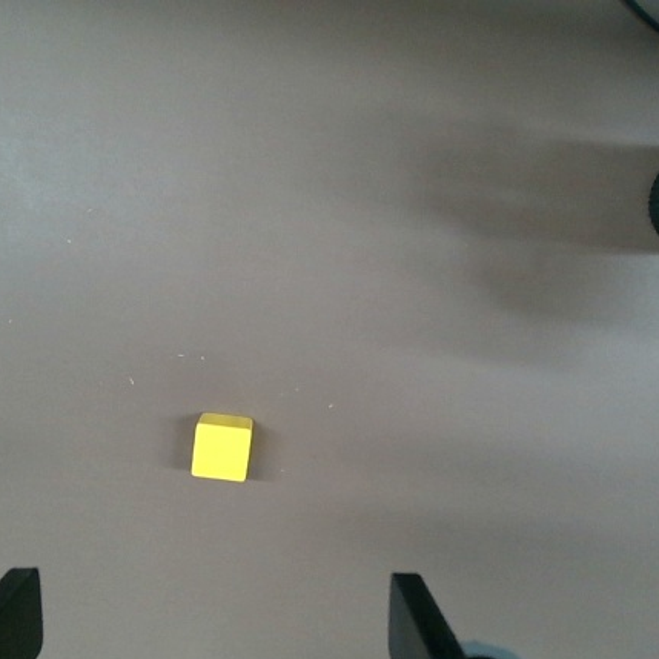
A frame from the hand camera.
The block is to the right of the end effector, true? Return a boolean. False
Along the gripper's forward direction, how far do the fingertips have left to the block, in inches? 14.5 inches forward.
